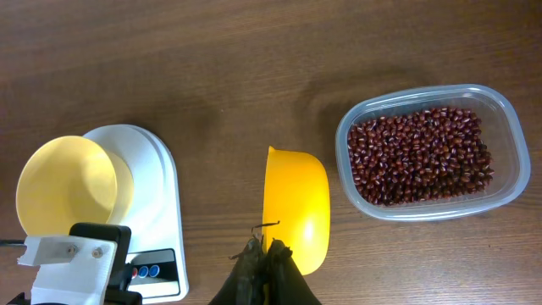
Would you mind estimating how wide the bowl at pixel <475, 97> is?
16.5 centimeters.
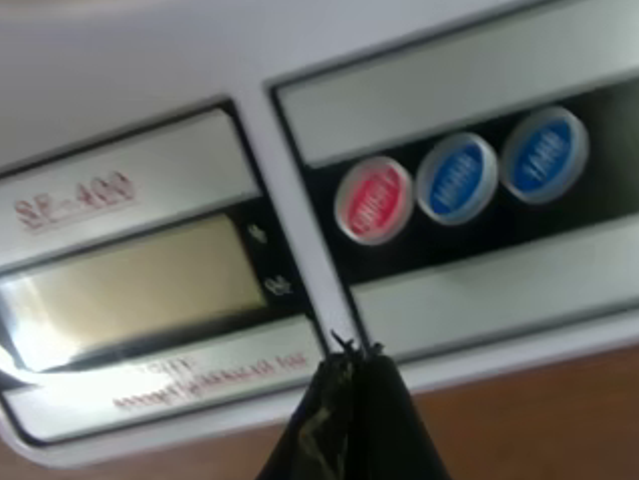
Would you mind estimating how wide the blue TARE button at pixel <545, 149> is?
1.6 centimeters.
